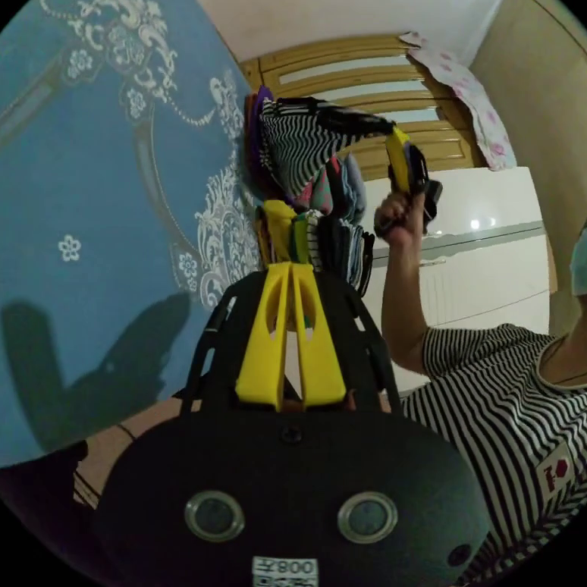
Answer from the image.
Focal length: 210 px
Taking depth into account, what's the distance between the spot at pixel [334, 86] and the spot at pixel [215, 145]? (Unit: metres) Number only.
1.904

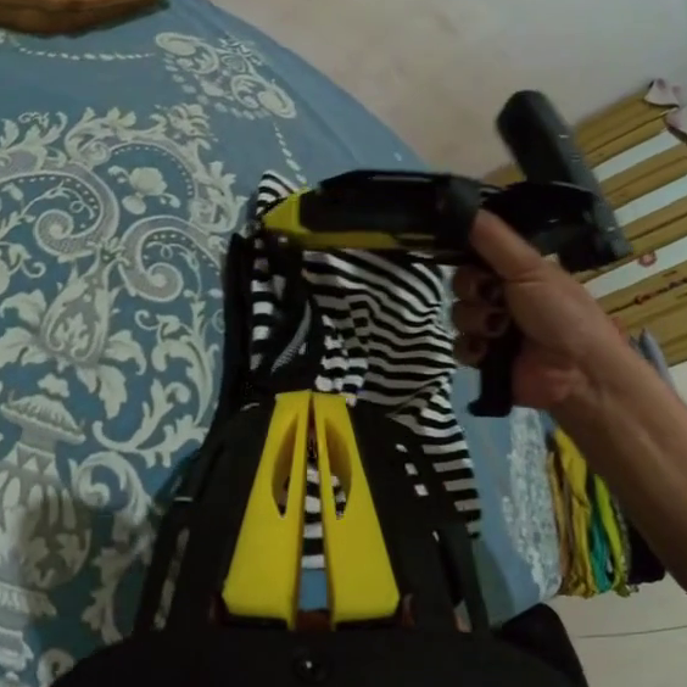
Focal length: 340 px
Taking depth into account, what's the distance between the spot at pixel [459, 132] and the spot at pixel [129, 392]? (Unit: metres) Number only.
2.826

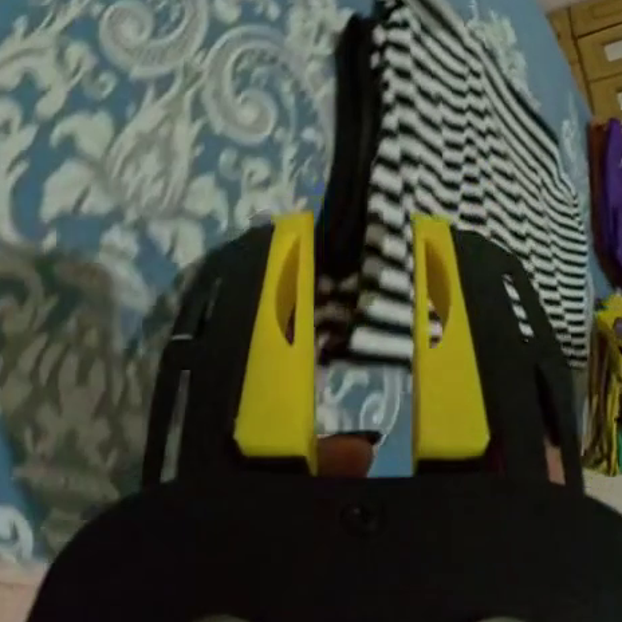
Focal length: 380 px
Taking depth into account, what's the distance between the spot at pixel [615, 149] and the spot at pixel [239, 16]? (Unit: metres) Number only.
1.035

